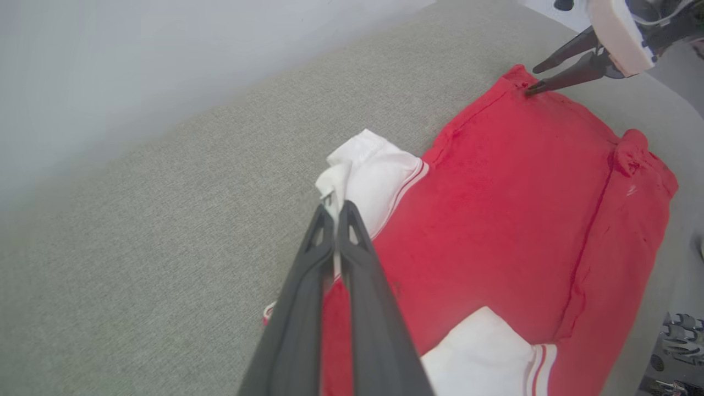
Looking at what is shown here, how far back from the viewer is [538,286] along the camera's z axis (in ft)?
0.781

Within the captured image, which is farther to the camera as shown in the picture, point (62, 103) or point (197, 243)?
point (62, 103)

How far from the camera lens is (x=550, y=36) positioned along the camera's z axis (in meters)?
0.457

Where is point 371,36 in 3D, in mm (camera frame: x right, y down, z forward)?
(31, -250, 438)

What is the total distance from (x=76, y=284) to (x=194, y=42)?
14.41 inches

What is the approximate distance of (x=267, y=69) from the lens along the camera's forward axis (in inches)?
20.69

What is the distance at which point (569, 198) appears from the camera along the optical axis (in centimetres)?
28.3

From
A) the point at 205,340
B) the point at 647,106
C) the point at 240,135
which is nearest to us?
the point at 205,340

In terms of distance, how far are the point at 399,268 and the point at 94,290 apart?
260 mm

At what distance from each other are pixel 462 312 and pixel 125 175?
365 millimetres

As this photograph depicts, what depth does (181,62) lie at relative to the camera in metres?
0.416

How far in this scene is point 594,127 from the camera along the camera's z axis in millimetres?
338

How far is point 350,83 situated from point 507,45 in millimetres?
273

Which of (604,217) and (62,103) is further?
(62,103)

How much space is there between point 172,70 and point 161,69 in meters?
0.016

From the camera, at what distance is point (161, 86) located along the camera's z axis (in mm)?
419

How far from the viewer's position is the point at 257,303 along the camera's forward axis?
0.214 m

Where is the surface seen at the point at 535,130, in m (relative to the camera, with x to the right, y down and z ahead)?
(0.223, -0.072, 0.325)

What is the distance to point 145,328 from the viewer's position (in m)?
0.202

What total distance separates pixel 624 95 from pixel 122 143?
793mm

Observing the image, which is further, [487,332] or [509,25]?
[509,25]

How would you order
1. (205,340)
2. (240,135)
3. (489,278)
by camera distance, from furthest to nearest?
1. (240,135)
2. (489,278)
3. (205,340)

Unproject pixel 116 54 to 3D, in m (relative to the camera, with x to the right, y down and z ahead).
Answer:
(-0.323, -0.185, 0.353)
